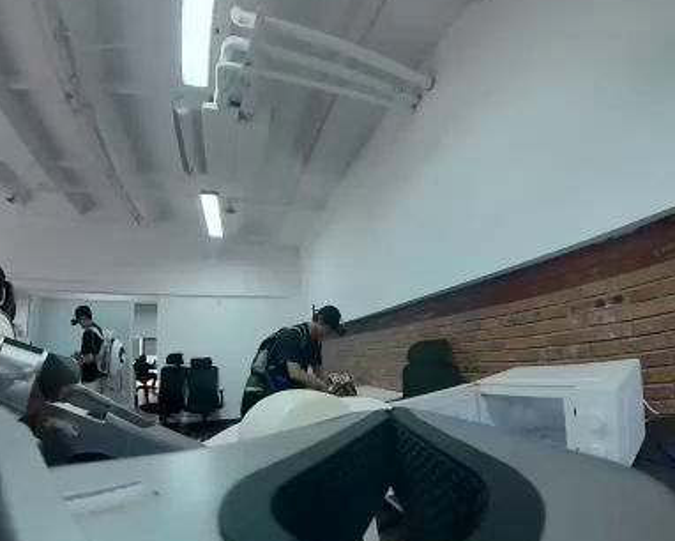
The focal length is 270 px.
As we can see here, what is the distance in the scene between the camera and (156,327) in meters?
4.284

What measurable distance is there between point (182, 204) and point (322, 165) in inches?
103.38

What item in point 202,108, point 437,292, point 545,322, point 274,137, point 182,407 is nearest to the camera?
point 545,322

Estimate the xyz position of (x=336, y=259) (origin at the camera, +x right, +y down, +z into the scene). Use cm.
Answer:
(-1.3, -13.7, 319.3)

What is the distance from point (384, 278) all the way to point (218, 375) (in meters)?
3.515

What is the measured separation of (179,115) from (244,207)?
6.970 ft

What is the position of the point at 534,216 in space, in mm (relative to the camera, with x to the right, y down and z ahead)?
(778, -228, 876)

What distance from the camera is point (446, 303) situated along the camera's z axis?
156.2 cm

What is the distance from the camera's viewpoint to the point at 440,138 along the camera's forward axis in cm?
145.1

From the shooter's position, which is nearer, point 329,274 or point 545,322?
point 545,322

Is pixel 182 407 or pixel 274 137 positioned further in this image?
pixel 182 407

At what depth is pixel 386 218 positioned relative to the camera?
206.4 cm

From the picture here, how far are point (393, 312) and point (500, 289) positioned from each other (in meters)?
1.100

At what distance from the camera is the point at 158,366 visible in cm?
407.4

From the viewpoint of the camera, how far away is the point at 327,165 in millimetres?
2996

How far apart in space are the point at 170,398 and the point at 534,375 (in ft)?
16.118

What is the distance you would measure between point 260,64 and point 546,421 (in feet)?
7.844

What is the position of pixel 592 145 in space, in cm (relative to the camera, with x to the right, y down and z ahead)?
(86.8, -46.3, 62.5)

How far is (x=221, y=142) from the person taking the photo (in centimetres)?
212.4

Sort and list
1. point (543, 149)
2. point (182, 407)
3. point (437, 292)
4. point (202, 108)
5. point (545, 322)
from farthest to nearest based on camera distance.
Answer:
point (182, 407) > point (202, 108) > point (437, 292) > point (545, 322) > point (543, 149)

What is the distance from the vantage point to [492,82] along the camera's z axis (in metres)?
1.056

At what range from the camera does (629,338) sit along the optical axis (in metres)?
0.572

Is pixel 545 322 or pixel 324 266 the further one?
pixel 324 266
